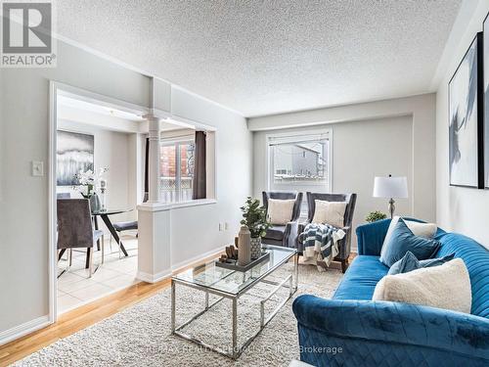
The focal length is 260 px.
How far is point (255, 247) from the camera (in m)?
2.387
